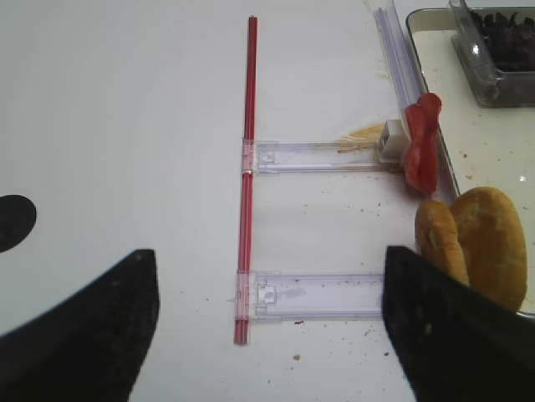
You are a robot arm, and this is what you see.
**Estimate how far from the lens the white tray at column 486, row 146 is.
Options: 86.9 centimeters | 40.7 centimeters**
40.7 centimeters

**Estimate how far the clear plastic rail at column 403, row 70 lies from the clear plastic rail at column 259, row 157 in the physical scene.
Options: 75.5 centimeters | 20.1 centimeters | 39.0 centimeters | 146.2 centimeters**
20.1 centimeters

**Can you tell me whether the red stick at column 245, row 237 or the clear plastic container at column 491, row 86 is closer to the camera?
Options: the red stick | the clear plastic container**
the red stick

